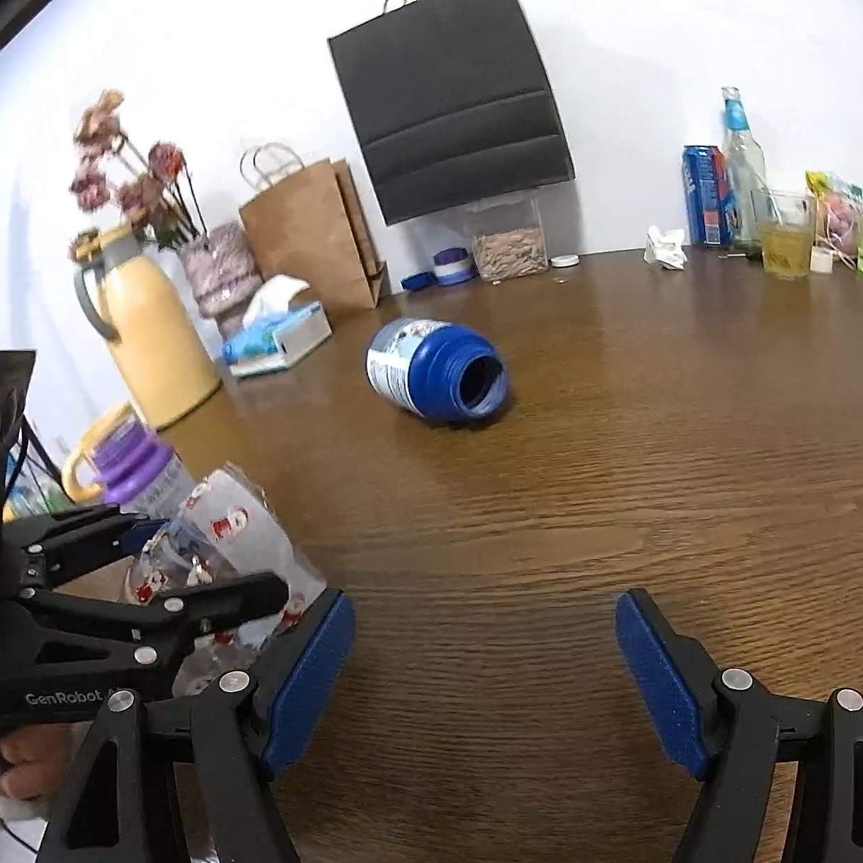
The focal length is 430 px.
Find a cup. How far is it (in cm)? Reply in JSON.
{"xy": [787, 217], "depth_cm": 36.9}
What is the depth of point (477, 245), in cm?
53.4
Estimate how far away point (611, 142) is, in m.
0.479
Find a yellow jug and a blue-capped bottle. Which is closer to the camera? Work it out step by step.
Yellow jug: at (141, 319), depth ~ 42.2 cm
Blue-capped bottle: at (439, 369), depth ~ 24.4 cm
Compare the depths: 24.4 < 42.2
Closer to the camera: blue-capped bottle
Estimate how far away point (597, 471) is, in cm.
21.7
